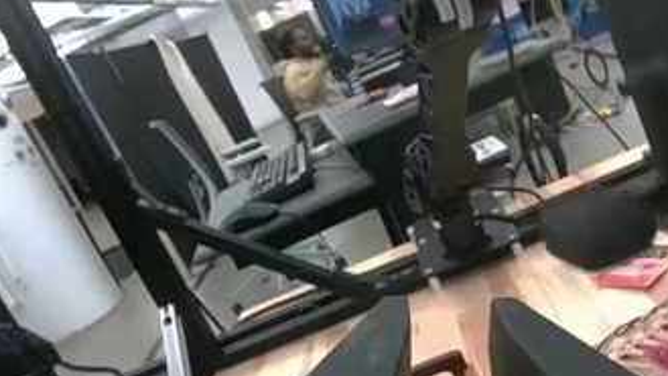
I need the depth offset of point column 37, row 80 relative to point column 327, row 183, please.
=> -482 millimeters
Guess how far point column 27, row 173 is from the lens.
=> 3963 millimeters
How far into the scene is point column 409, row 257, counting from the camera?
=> 876 millimeters
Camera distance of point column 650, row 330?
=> 519 millimeters
